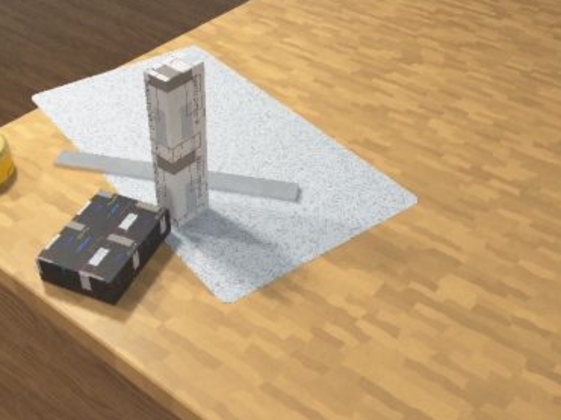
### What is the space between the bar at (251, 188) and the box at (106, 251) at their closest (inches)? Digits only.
2.3

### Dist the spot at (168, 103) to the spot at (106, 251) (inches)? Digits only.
5.6

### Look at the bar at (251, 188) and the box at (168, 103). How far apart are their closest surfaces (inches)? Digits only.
0.6

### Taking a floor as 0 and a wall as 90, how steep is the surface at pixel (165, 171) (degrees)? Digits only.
90

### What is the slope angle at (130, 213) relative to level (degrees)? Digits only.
0

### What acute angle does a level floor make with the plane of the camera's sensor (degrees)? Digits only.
50

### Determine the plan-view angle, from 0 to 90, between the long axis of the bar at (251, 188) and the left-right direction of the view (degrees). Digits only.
10

